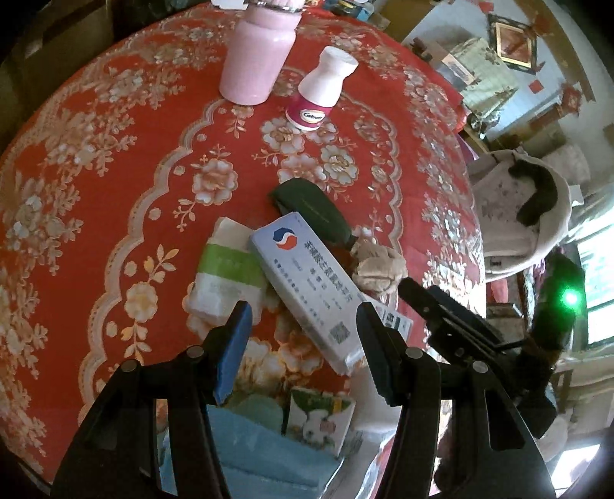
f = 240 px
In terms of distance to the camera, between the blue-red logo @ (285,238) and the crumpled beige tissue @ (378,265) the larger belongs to the crumpled beige tissue.
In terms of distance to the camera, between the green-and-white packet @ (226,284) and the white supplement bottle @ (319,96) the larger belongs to the white supplement bottle.
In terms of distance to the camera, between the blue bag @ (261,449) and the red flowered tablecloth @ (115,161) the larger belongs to the red flowered tablecloth.
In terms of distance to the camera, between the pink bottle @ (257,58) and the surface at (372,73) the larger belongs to the surface at (372,73).
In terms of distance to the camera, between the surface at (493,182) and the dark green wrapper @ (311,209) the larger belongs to the surface at (493,182).
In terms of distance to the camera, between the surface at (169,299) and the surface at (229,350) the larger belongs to the surface at (169,299).
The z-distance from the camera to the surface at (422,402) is 5.2 cm.
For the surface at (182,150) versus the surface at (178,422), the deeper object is the surface at (182,150).
